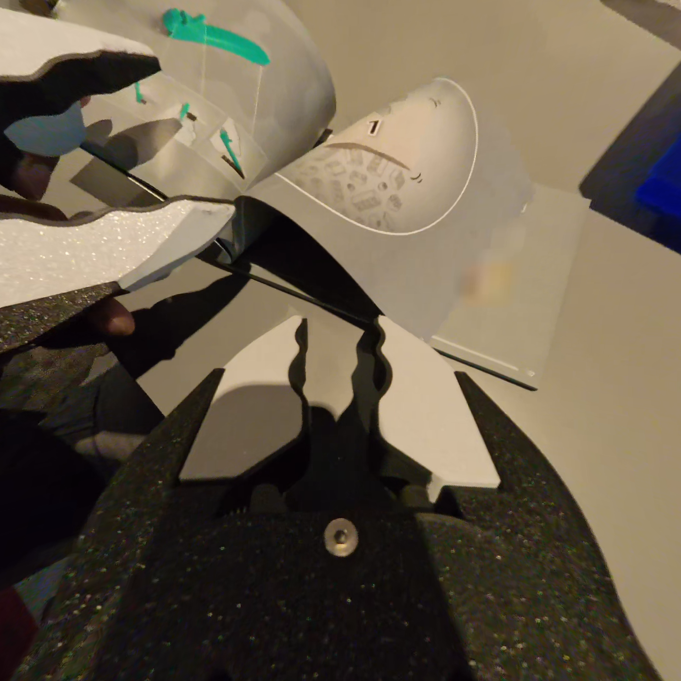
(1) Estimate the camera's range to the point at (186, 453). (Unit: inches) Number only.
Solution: 2.6
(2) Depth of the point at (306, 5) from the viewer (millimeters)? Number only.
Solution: 265
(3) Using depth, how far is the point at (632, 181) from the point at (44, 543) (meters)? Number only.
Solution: 0.471
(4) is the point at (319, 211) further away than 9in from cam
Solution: nope
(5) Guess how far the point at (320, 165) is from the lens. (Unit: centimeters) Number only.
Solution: 12.8
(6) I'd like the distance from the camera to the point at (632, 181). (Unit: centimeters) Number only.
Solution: 18.1
